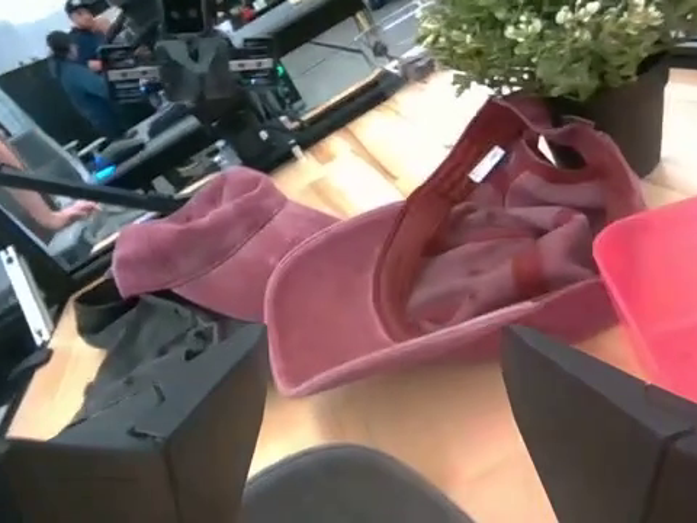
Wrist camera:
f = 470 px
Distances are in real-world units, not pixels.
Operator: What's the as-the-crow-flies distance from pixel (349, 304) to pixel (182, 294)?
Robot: Approx. 168 mm
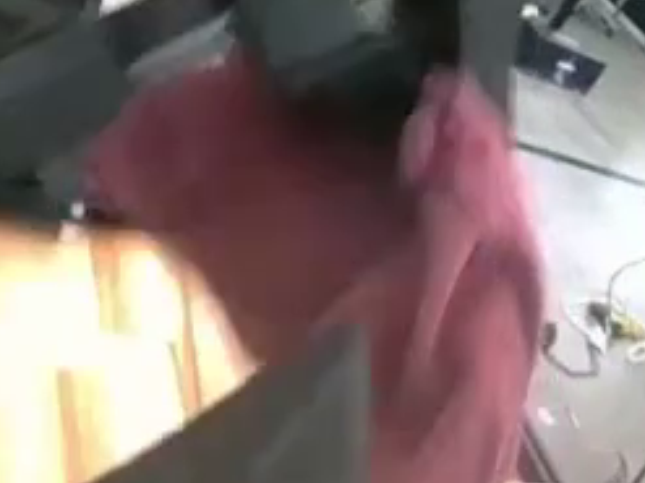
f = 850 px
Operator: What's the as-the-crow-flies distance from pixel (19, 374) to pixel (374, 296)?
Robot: Approx. 385 mm
